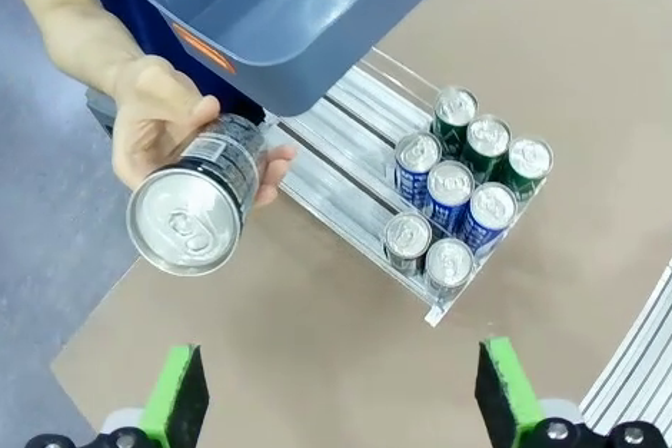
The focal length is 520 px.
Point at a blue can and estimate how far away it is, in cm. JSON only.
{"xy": [449, 186], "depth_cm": 54.9}
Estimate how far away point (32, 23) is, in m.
2.149
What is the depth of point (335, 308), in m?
0.663
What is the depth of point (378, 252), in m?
0.671
